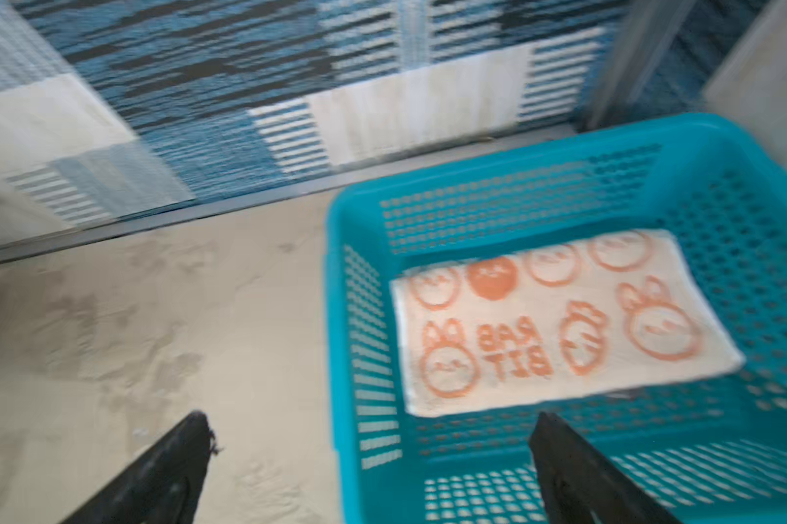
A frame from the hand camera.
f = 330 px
The side of the gripper that the lettered towel near <582, 317> is on is the right.
Measured along the approach axis, the fingertips are short of the lettered towel near <582, 317> by 17.2 cm.
The TCP must translate sideways to align with the blue basket near <733, 446>, by 27.5 cm right.
To be level with the blue basket near <733, 446>, the gripper must still advance 9.6 cm.
In the gripper's camera frame, the direction toward the blue basket near <733, 446> is down.
